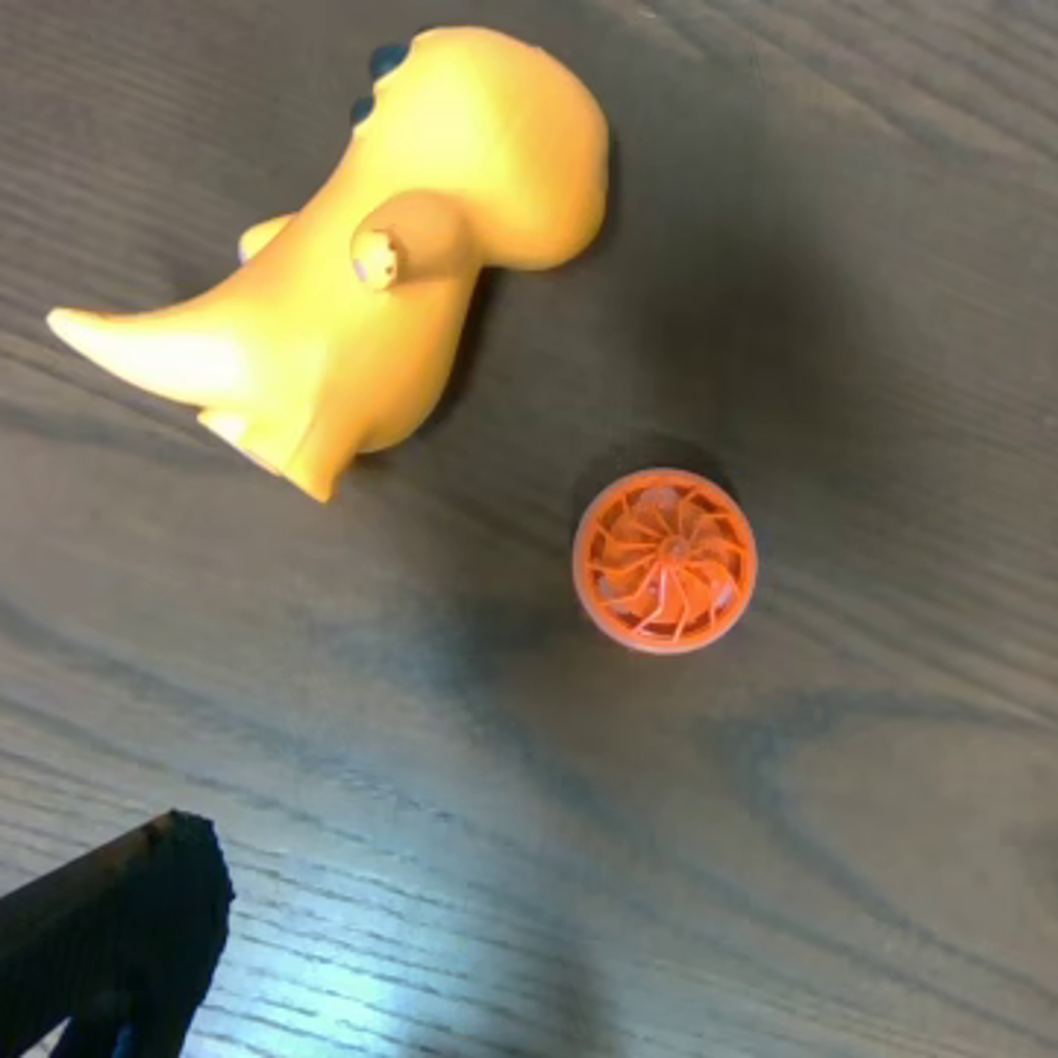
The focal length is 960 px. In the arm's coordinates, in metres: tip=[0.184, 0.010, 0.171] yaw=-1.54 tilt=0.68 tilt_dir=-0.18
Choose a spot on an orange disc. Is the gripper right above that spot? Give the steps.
Orange disc: at (665, 556)
Where the gripper would land: (552, 774)
Offset right in the image ≈ 0.027 m
Offset up in the image ≈ 0.059 m
Image right, in the arm's axes = (cos(yaw), sin(yaw)) = (cos(-1.54), sin(-1.54)) = (0.031, -1.000)
Image up, in the arm's axes = (-sin(yaw), cos(yaw)) = (1.000, 0.031)
Move = offset right × image right + offset up × image up = 0.027 × (0.031, -1.000) + 0.059 × (1.000, 0.031) = (0.060, -0.025) m
New position = tip + move = (0.184, 0.010) + (0.060, -0.025) = (0.244, -0.015) m
Distance to move = √(0.060² + (-0.025)²) = 0.065 m
Lined up (within 0.02 m)? 0.065 ≥ 0.02, so no
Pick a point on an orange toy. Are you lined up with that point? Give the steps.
Orange toy: at (307, 351)
Where the gripper would land: (552, 774)
Offset right in the image ≈ -0.064 m
Offset up in the image ≈ 0.100 m
Image right, in the arm's axes = (cos(yaw), sin(yaw)) = (cos(-1.54), sin(-1.54)) = (0.031, -1.000)
Image up, in the arm's axes = (-sin(yaw), cos(yaw)) = (1.000, 0.031)
Move = offset right × image right + offset up × image up = -0.064 × (0.031, -1.000) + 0.100 × (1.000, 0.031) = (0.098, 0.067) m
New position = tip + move = (0.184, 0.010) + (0.098, 0.067) = (0.282, 0.077) m
Distance to move = √(0.098² + 0.067²) = 0.119 m
Lined up (within 0.02 m)? 0.119 ≥ 0.02, so no
